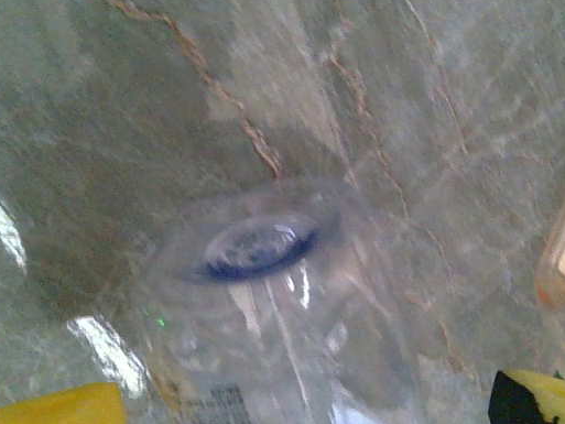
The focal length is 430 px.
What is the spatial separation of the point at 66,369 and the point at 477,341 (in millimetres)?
132

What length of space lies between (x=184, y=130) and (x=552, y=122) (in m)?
0.105

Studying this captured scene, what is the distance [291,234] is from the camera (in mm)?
116

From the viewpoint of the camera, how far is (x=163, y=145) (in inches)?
3.95

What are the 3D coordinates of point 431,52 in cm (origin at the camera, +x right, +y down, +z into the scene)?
(3.7, -4.0, 10.8)

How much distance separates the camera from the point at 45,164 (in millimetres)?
96

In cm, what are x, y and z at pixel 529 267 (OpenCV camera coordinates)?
(8.4, 1.9, 14.3)

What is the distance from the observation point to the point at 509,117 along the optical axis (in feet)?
0.395

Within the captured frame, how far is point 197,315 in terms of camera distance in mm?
117

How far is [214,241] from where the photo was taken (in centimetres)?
11.1

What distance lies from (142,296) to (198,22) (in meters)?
0.067

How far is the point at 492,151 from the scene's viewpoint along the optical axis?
123 mm

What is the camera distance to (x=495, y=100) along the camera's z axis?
0.385 ft

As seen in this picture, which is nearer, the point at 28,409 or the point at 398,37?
the point at 28,409

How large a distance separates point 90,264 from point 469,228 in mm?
107

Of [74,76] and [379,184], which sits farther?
[379,184]

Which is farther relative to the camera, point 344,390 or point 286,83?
point 344,390

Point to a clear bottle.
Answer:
(284, 354)
